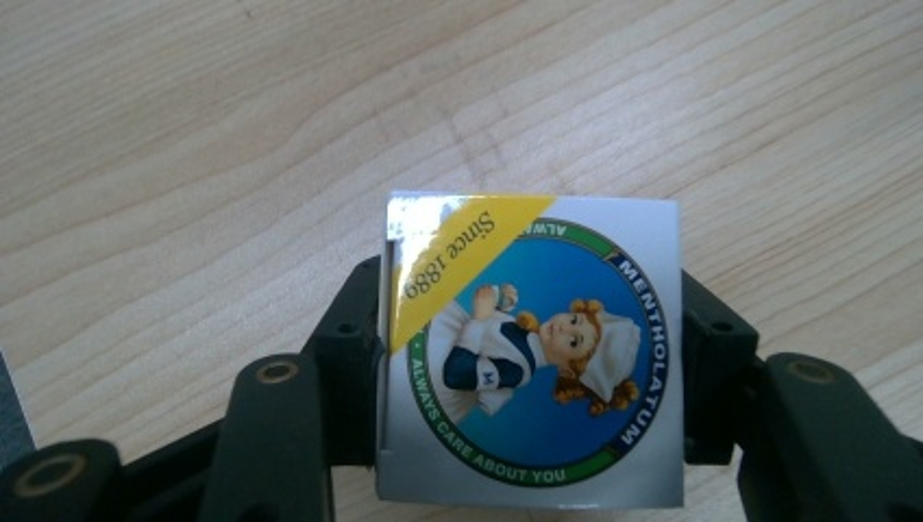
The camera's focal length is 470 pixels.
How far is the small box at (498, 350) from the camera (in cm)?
7.1
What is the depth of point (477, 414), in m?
0.069
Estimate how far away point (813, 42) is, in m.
0.137
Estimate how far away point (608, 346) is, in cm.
7.1
